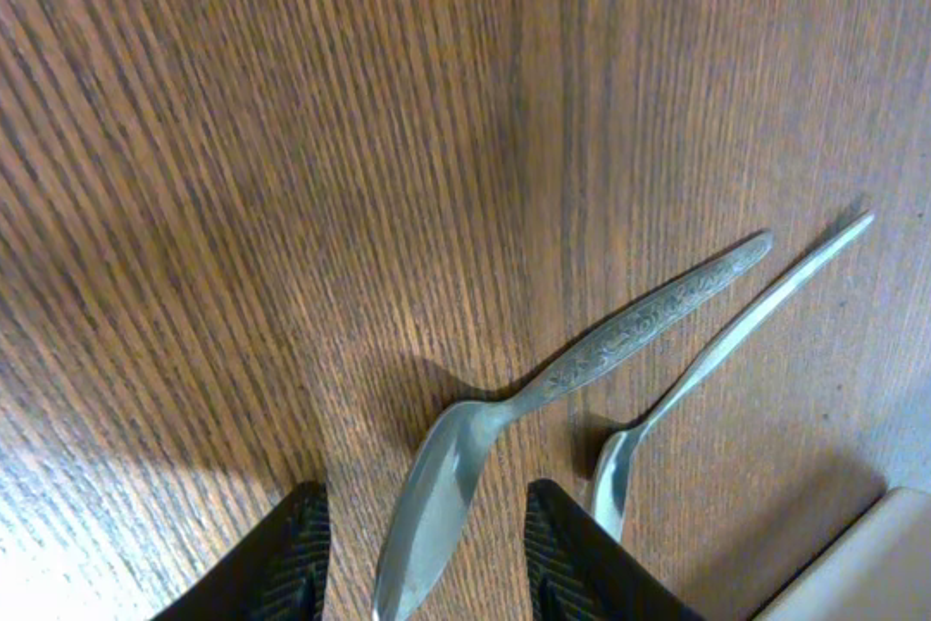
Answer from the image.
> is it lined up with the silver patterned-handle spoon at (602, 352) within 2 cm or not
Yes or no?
no
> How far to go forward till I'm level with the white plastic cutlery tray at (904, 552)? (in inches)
approx. 4 in
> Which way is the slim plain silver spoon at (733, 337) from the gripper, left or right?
right
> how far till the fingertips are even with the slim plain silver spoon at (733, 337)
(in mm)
approx. 65 mm
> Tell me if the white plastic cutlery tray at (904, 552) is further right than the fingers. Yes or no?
yes
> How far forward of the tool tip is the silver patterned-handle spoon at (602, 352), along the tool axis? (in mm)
approx. 37 mm
